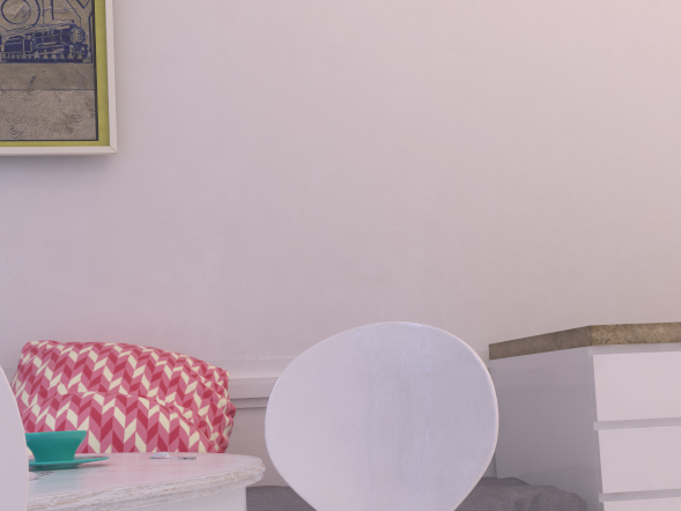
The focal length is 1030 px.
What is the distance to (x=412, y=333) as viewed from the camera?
6.12ft

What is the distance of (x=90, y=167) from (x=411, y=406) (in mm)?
1363

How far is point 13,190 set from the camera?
9.04ft

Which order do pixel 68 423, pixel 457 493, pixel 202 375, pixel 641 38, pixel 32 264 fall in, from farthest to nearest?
pixel 641 38
pixel 32 264
pixel 202 375
pixel 68 423
pixel 457 493

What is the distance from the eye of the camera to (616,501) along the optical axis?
2239 mm

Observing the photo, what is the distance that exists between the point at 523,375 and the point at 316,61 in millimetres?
1069

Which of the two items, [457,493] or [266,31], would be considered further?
[266,31]

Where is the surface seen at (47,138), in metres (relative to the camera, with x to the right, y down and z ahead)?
(-0.78, -0.31, 2.73)

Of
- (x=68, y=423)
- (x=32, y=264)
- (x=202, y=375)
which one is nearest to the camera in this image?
(x=68, y=423)

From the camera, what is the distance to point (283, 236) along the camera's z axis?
114 inches

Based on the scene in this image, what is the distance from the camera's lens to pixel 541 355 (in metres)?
2.55

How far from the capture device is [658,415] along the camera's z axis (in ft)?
7.50

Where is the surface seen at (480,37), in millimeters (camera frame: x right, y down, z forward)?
(411, -642, 3097)

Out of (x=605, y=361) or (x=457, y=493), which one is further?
(x=605, y=361)

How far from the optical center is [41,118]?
8.98 feet

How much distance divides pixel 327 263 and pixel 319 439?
1077 millimetres

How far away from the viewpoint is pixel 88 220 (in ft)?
9.13

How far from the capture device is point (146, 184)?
2.83 metres

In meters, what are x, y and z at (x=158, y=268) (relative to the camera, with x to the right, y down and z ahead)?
(-0.50, 0.04, 2.80)

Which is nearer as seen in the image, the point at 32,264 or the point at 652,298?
the point at 32,264

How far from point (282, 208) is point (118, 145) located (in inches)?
19.2

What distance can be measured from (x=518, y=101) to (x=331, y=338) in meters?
1.43

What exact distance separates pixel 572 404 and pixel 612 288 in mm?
777
